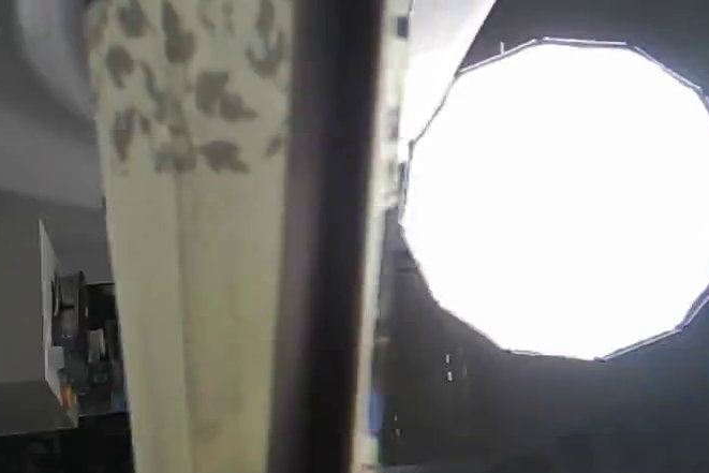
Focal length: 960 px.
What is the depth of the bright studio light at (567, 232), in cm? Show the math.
Physical span ≈ 99.3 cm
Opposite edges: (556, 354), (586, 46)
Span in the image = √((586 - 556)² + (354 - 46)²) = 309 px
Distance = focal length × physical span / span in the image = 960 × 99.3 / 309 = 308.5 cm
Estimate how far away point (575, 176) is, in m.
3.071
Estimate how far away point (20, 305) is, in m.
2.408
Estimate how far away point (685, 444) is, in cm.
471.0
